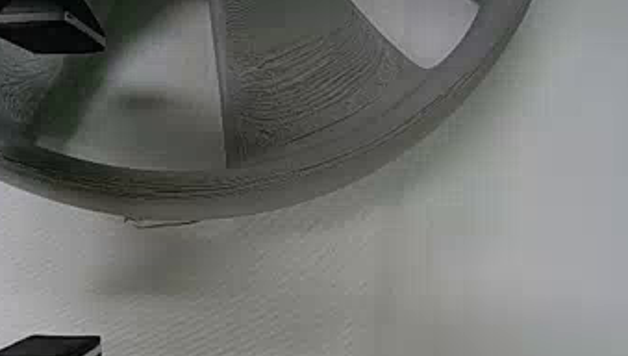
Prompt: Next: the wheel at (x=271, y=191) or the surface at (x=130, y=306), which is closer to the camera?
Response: The wheel at (x=271, y=191), by the look of it.

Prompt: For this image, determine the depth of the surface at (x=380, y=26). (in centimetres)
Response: Somewhere near 20.1 cm.

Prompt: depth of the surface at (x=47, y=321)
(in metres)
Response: It's about 0.158 m away.

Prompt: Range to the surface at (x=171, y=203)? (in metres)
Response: About 0.130 m.

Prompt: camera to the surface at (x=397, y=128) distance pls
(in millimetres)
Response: Depth: 144 mm.

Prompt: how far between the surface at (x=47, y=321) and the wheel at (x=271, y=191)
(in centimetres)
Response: Looks like 11.3 cm.

